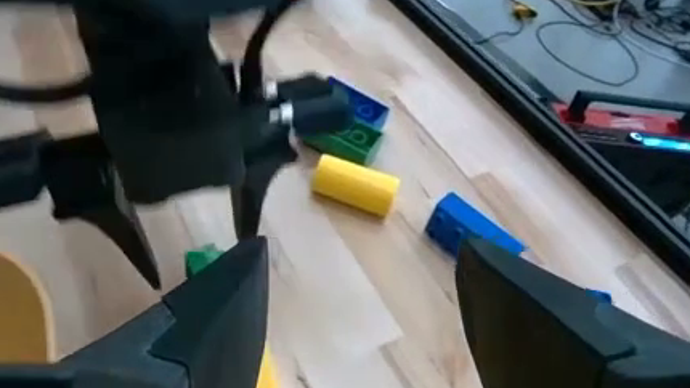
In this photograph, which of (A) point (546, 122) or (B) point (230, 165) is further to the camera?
(A) point (546, 122)

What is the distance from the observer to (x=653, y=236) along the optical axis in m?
0.43

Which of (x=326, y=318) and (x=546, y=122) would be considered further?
(x=546, y=122)

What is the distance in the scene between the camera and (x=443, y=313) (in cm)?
35.6

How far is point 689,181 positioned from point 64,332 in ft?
5.09

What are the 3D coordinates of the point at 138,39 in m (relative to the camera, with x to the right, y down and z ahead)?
(-0.085, -0.064, 0.205)

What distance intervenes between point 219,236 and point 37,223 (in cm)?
12.2

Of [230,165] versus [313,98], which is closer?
[230,165]

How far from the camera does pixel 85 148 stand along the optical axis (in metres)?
0.24

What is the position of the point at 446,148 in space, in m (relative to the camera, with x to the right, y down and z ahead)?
(0.089, -0.041, 0.465)

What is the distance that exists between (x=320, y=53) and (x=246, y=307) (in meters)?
0.47

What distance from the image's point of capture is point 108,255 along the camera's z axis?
332 millimetres

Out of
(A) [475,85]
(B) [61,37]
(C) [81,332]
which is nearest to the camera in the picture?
(C) [81,332]

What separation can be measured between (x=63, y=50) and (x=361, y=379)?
0.39 m

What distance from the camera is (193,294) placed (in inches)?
3.01

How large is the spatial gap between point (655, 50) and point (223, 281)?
3.13m

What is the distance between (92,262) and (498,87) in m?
0.40

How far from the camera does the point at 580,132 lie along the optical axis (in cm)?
131.2

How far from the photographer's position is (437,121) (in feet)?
1.60

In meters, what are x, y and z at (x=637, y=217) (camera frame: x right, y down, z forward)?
(0.236, 0.018, 0.438)

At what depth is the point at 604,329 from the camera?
0.07 meters

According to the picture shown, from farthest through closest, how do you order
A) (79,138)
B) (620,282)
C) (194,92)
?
(620,282), (79,138), (194,92)

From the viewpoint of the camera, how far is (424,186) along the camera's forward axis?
1.406 feet
